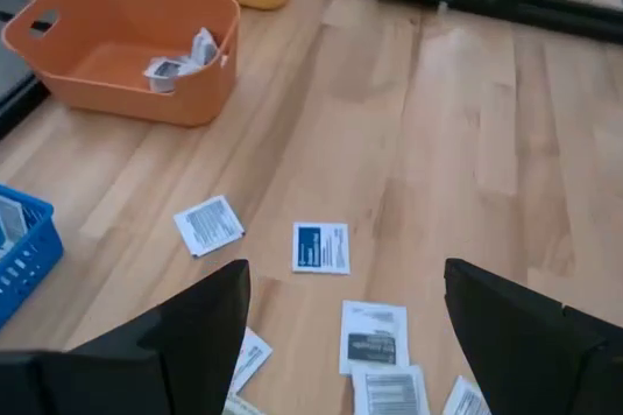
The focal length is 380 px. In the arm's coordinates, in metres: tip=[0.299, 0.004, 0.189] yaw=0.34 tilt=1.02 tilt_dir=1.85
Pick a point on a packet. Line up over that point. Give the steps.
Packet: at (370, 338)
Where the gripper would land: (307, 412)
Error right in the image ≈ 0.048 m
Error up in the image ≈ 0.052 m
Image right, in the arm's axes = (cos(yaw), sin(yaw)) = (cos(0.34), sin(0.34)) = (0.943, 0.333)
Image up, in the arm's axes = (-sin(yaw), cos(yaw)) = (-0.333, 0.943)
Move = error right * image right + error up * image up = 0.048 * (0.943, 0.333) + 0.052 * (-0.333, 0.943) = (0.028, 0.065) m
New position = tip + move = (0.299, 0.004) + (0.028, 0.065) = (0.327, 0.069) m
Length of the move = sqrt(0.028^2 + 0.065^2) = 0.071 m
Lined up to begin with (within 0.02 m)? 0.071 >= 0.02, so no
